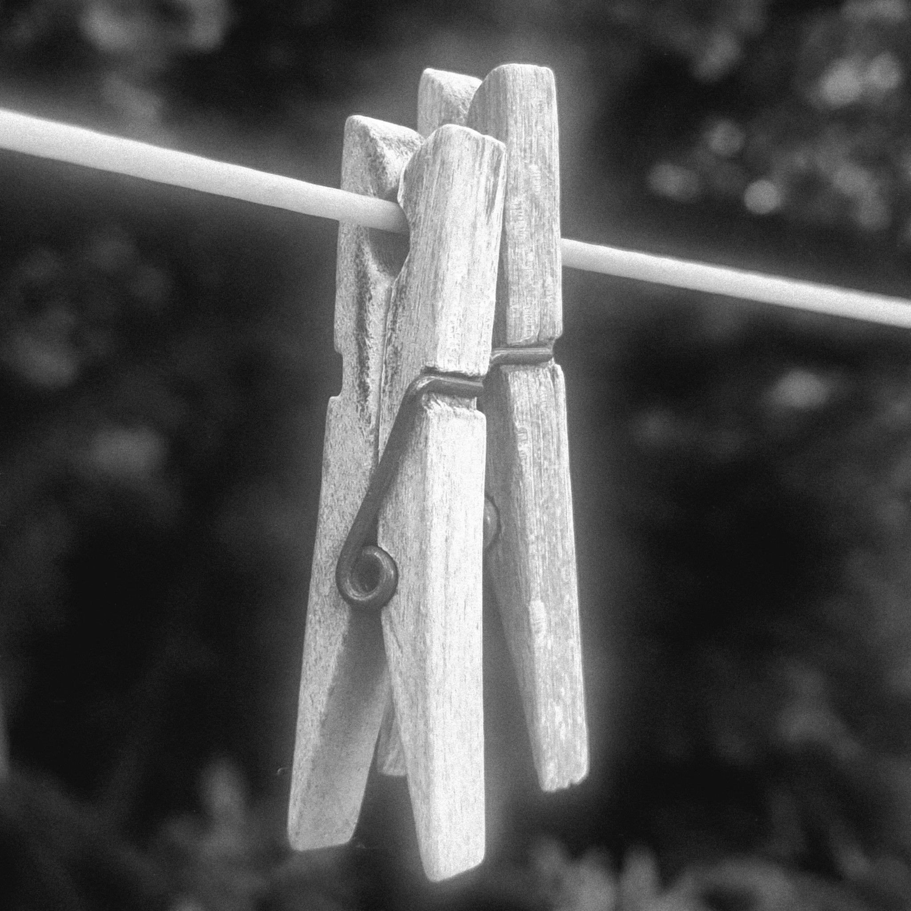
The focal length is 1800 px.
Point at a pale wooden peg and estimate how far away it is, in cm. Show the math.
Location: (443, 486)
Endpoints: (437, 875), (448, 126)
Size in the image = sqrt((448 - 437)^2 + (875 - 126)^2) = 749 px
Real size ≈ 7.2 cm
Depth = focal length * real size / size in the image = 1800 * 7.2 / 749 = 17.3 cm
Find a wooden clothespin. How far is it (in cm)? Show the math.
Location: (409, 495)
Endpoints: (431, 877), (442, 128)
Size in the image = sqrt((442 - 431)^2 + (877 - 128)^2) = 749 px
Real size ≈ 7.2 cm
Depth = focal length * real size / size in the image = 1800 * 7.2 / 749 = 17.3 cm
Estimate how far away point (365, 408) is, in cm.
18.1
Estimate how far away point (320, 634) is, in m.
0.183
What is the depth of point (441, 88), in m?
0.191
